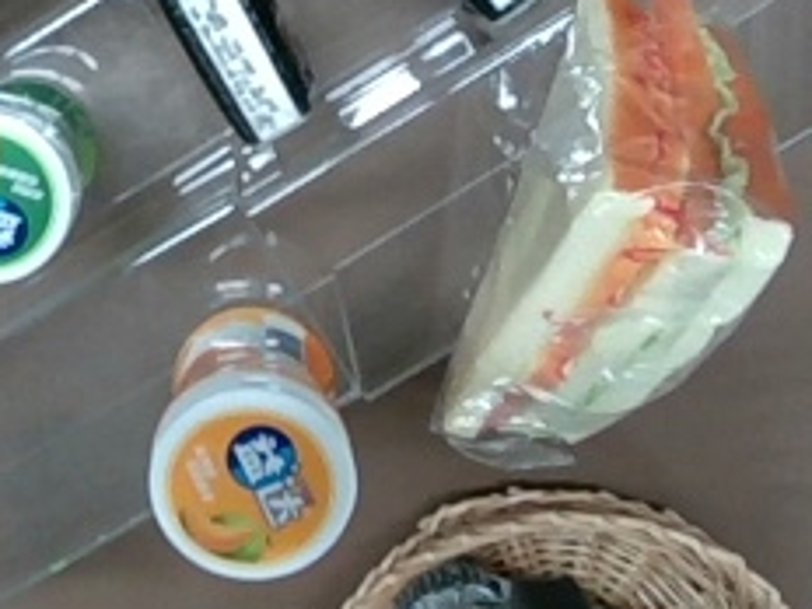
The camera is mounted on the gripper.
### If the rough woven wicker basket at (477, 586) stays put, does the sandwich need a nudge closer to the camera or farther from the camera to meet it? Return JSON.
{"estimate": "farther"}

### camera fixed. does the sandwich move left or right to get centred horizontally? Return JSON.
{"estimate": "left"}

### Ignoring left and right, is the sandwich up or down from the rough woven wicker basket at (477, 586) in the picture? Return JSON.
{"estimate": "up"}

